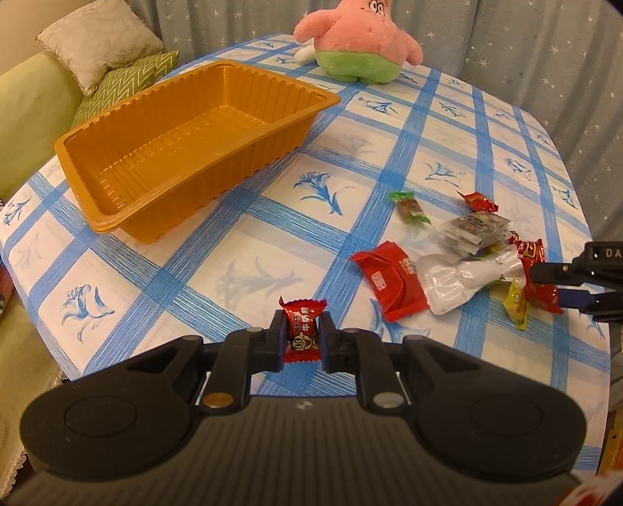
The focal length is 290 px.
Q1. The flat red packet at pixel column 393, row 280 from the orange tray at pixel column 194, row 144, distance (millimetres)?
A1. Just about 279 mm.

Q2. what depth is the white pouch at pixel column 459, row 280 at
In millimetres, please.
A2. The camera is 213 mm from the white pouch at pixel column 459, row 280.

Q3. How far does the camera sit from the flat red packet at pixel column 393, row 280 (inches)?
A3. Approximately 8.1 in.

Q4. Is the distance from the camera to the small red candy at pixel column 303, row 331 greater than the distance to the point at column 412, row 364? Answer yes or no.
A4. yes

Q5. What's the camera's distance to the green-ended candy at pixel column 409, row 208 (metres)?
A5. I'd estimate 0.264 m.

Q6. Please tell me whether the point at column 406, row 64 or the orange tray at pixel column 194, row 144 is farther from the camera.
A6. The point at column 406, row 64 is further away.

